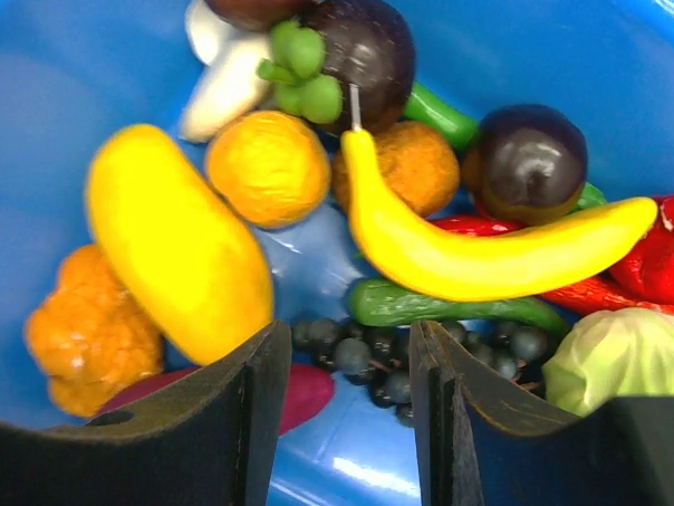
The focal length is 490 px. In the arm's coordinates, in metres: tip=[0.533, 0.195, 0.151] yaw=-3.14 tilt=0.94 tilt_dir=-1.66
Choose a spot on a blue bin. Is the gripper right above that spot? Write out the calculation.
Blue bin: pixel (35, 73)
Spot straight below the gripper: (329, 317)
Error right in the image ≈ -0.108 m
Error up in the image ≈ 0.089 m
Image right, in the arm's axes = (cos(yaw), sin(yaw)) = (cos(-3.14), sin(-3.14)) = (-1.000, -0.002)
Image up, in the arm's axes = (-sin(yaw), cos(yaw)) = (0.002, -1.000)
Move = error right * image right + error up * image up = -0.108 * (-1.000, -0.002) + 0.089 * (0.002, -1.000) = (0.108, -0.089) m
Target = tip + move = (0.533, 0.195) + (0.108, -0.089) = (0.641, 0.106) m
Length of the move = sqrt(0.108^2 + (-0.089)^2) = 0.140 m
Lined up (within 0.02 m)? 0.140 >= 0.02, so no
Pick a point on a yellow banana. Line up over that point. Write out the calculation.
Yellow banana: pixel (455, 267)
Spot straight below the gripper: (329, 317)
Error right in the image ≈ 0.056 m
Error up in the image ≈ 0.024 m
Image right, in the arm's axes = (cos(yaw), sin(yaw)) = (cos(-3.14), sin(-3.14)) = (-1.000, -0.002)
Image up, in the arm's axes = (-sin(yaw), cos(yaw)) = (0.002, -1.000)
Move = error right * image right + error up * image up = 0.056 * (-1.000, -0.002) + 0.024 * (0.002, -1.000) = (-0.056, -0.024) m
Target = tip + move = (0.533, 0.195) + (-0.056, -0.024) = (0.477, 0.171) m
Length of the move = sqrt((-0.056)^2 + (-0.024)^2) = 0.061 m
Lined up already (within 0.02 m)? 0.061 >= 0.02, so no
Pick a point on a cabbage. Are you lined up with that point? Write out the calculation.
Cabbage: pixel (636, 351)
Spot straight below the gripper: (329, 317)
Error right in the image ≈ 0.135 m
Error up in the image ≈ -0.015 m
Image right, in the arm's axes = (cos(yaw), sin(yaw)) = (cos(-3.14), sin(-3.14)) = (-1.000, -0.002)
Image up, in the arm's axes = (-sin(yaw), cos(yaw)) = (0.002, -1.000)
Move = error right * image right + error up * image up = 0.135 * (-1.000, -0.002) + (-0.015) * (0.002, -1.000) = (-0.135, 0.015) m
Target = tip + move = (0.533, 0.195) + (-0.135, 0.015) = (0.398, 0.210) m
Length of the move = sqrt((-0.135)^2 + 0.015^2) = 0.136 m
Lined up (within 0.02 m)? 0.136 >= 0.02, so no
